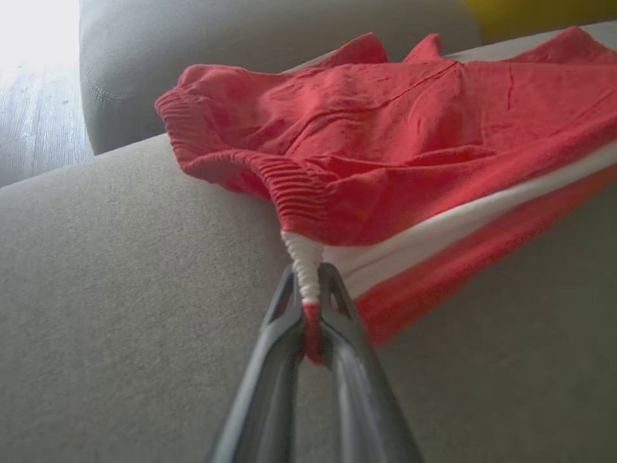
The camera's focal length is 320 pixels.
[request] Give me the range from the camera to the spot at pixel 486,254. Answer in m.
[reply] 0.147
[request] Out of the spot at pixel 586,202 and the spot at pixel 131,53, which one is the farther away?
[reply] spot at pixel 131,53
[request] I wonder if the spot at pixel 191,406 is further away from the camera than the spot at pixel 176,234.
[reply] No
